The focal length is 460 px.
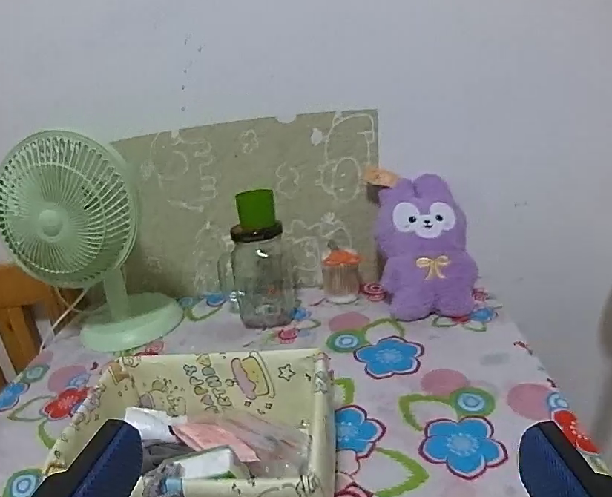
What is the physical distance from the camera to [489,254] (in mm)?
733

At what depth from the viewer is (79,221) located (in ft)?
1.687

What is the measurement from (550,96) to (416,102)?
9.09 inches

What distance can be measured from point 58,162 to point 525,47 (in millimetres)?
697

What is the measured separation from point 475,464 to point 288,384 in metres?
0.178

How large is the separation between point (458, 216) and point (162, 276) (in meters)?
0.502

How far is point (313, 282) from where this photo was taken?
76.5 centimetres

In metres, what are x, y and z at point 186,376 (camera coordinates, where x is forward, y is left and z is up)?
(0.383, 0.107, -0.111)

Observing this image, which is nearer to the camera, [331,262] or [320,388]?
[320,388]

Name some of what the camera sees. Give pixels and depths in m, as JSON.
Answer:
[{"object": "purple plush bunny", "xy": [426, 247], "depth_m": 0.609}]

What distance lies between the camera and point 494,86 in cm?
65.1

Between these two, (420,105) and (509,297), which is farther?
(509,297)

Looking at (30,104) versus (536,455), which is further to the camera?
(30,104)

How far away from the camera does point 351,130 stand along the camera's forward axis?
69.0 cm

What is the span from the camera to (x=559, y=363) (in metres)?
0.789

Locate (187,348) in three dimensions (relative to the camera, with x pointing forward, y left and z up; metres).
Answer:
(0.603, 0.164, -0.134)

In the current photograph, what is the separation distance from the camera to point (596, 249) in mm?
717

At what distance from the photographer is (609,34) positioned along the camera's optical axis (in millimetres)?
600
